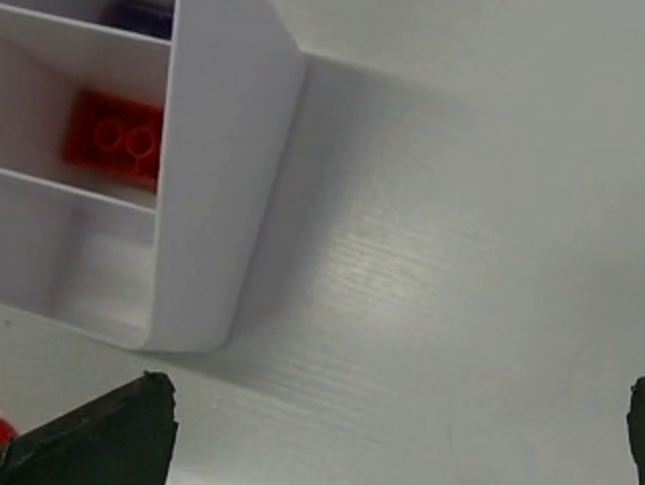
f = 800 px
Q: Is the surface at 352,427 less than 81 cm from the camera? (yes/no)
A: yes
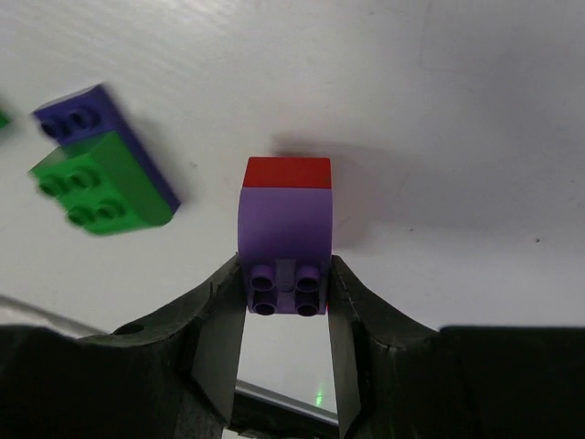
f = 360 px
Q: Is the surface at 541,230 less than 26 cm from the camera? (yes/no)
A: yes
